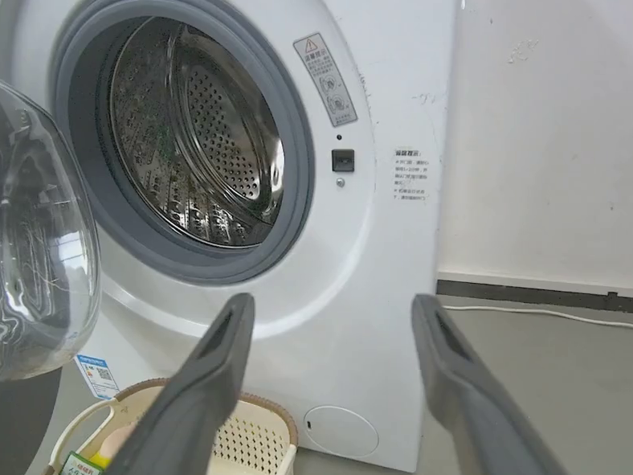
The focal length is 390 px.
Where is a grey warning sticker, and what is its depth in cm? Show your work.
Pixel: (311, 47)
Endpoints: (306, 37), (348, 123)
Apparent span = √((348 − 306)² + (123 − 37)²) = 96 px
Real span ≈ 8.1 cm
Distance from the camera = focal length × real span / apparent span = 390 × 8.1 / 96 = 32.9 cm
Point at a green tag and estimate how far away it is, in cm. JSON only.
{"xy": [79, 472], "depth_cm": 49.2}
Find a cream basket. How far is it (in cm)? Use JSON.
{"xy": [250, 473], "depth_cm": 61.5}
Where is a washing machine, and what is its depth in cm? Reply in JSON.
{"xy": [247, 108], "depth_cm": 75.6}
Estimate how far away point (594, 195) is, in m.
0.78
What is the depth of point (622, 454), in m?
0.60
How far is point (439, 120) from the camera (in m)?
0.33
